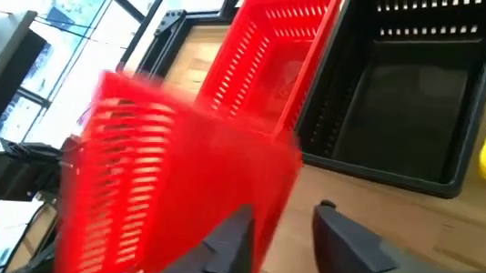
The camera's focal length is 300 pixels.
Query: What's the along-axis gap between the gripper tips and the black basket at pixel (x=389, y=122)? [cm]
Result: 19.9 centimetres.
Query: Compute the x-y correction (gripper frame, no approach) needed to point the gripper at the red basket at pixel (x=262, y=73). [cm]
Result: 0.4 centimetres left; 3.3 centimetres up.
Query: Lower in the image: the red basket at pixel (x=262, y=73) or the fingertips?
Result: The fingertips.
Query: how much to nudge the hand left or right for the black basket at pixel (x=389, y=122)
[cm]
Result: 12.3 centimetres right.
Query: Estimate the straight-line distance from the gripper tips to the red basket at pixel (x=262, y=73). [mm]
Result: 299 millimetres.
